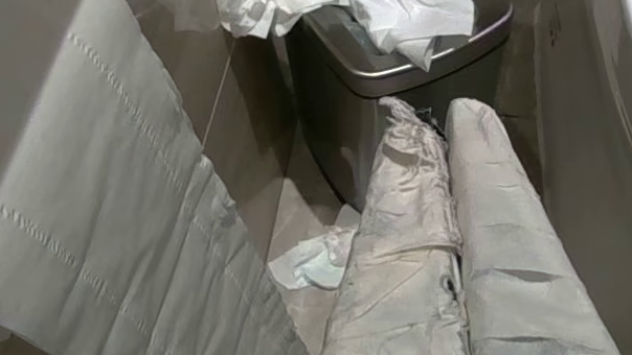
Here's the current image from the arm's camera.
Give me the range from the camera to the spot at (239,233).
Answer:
approx. 351 mm
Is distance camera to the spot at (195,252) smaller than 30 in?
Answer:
yes
